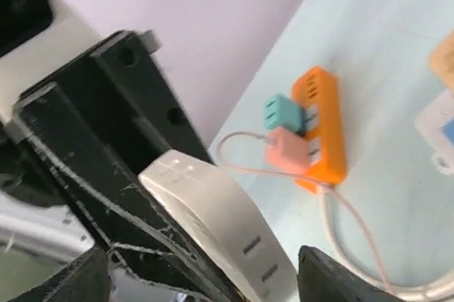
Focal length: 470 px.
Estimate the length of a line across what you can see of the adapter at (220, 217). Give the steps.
Real size ~ 6.7 cm
Endpoints: (164, 155), (291, 296)
Size in the image = sqrt((291 - 164)**2 + (296 - 155)**2) = 190 px
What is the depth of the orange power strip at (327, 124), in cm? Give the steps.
Real size ~ 4.1 cm
Endpoints: (306, 128), (341, 123)
Size in the image = sqrt((341 - 306)**2 + (128 - 123)**2) = 35 px
Depth = focal length * real size / size in the image = 470 * 4.1 / 35 = 55.1 cm
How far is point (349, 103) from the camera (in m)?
0.545
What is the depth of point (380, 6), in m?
0.562
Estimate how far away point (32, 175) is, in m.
0.320
